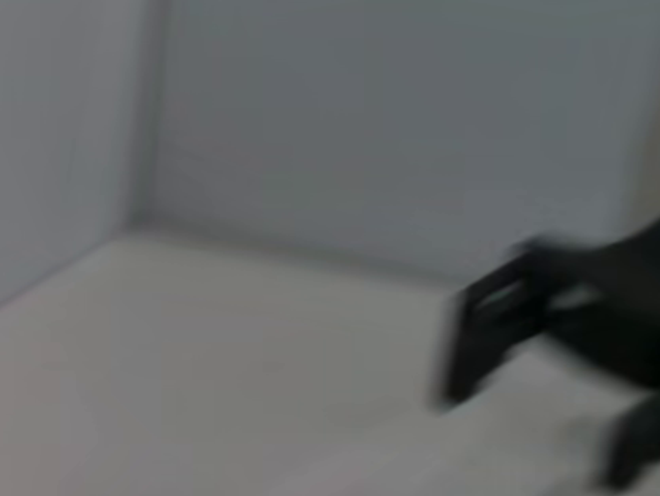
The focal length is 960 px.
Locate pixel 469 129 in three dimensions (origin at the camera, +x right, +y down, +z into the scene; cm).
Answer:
(11.6, -10.0, 81.7)

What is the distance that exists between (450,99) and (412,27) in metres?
0.07

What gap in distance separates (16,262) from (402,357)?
0.29 meters

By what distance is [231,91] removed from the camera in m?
0.84

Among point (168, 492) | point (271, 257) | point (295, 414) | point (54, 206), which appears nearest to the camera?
point (168, 492)

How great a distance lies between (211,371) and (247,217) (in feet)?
0.90

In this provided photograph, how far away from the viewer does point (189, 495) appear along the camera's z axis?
489 mm

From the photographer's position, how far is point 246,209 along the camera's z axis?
877 mm

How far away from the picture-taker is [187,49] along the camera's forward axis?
0.83 m

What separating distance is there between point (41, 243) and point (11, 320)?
0.253ft

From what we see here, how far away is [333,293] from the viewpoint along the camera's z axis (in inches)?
31.52

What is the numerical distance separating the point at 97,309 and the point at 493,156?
1.152 feet

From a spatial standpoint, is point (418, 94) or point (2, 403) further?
point (418, 94)

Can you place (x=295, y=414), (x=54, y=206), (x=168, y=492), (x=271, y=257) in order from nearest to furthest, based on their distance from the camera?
(x=168, y=492) → (x=295, y=414) → (x=54, y=206) → (x=271, y=257)

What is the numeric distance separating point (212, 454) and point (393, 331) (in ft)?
0.78

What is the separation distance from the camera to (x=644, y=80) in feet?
2.61

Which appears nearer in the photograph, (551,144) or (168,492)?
(168,492)

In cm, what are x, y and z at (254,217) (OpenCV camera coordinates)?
(-6.9, -2.7, 87.8)

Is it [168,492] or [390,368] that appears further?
[390,368]

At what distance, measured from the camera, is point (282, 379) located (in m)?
0.63

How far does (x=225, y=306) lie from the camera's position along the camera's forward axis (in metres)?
0.74

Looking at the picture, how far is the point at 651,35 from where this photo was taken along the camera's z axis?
0.78m

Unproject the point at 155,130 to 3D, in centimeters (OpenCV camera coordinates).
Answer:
(-15.8, -10.7, 86.4)
